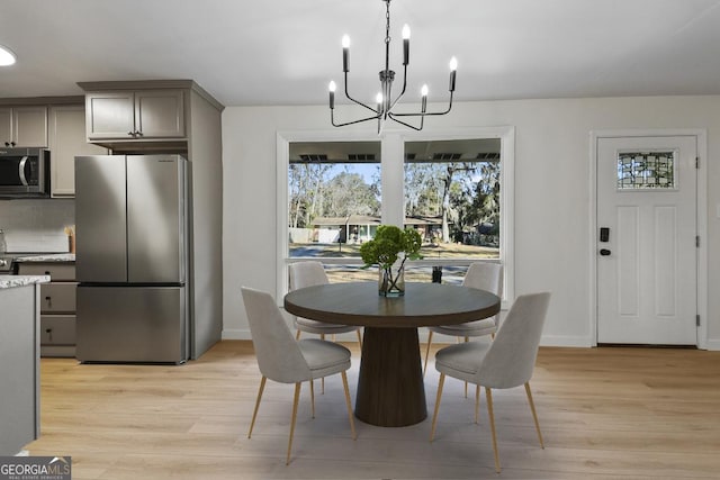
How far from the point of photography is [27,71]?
3.31 metres

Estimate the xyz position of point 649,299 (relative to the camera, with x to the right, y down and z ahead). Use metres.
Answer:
(2.69, 0.55, 3.95)

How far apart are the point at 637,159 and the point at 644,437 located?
2698 millimetres

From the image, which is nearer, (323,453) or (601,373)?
(323,453)

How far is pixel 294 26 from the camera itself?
102 inches

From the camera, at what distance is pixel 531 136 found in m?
4.04

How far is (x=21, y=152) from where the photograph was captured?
3.75 meters

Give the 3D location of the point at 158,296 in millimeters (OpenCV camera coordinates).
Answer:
(-1644, 458, 3461)

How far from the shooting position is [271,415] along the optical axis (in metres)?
2.55

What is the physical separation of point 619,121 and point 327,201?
2.86 metres

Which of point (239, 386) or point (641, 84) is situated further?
point (641, 84)

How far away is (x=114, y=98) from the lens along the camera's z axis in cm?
357

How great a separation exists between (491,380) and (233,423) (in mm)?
1481

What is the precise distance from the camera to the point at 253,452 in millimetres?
2137

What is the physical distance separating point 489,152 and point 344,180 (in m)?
1.46

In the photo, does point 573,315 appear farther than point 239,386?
Yes

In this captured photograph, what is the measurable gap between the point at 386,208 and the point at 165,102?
215 cm

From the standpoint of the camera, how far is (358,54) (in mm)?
3016

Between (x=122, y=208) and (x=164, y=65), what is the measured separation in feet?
3.86

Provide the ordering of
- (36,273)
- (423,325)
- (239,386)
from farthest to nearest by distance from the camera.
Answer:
(36,273) → (239,386) → (423,325)

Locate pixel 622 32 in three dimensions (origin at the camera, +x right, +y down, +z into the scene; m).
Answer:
(1.64, -1.30, 2.66)

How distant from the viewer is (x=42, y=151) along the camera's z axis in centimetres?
378

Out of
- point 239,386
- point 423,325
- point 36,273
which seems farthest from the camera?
point 36,273
